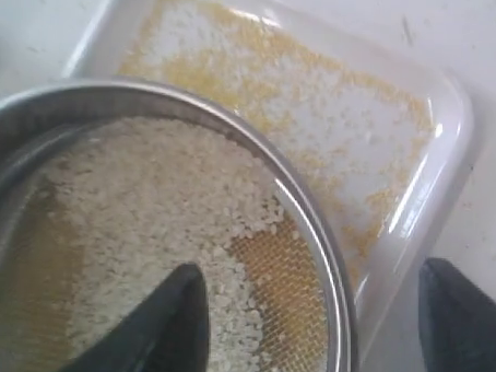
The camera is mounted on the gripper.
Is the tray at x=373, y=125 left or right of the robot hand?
Right

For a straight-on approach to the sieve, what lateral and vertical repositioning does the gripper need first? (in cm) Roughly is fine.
14 cm left and 9 cm down

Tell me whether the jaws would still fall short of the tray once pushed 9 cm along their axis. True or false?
True

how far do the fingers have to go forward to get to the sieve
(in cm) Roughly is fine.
11 cm

